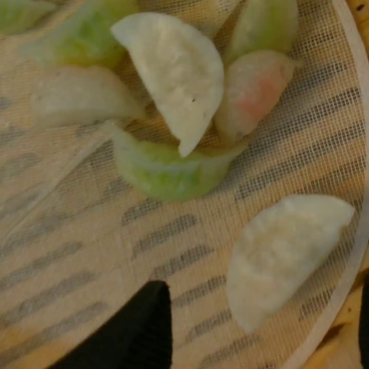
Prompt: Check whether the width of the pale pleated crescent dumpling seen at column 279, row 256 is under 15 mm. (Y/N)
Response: N

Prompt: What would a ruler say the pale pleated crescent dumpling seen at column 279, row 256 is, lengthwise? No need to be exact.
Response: 63 mm

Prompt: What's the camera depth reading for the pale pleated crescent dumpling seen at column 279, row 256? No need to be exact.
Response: 193 mm

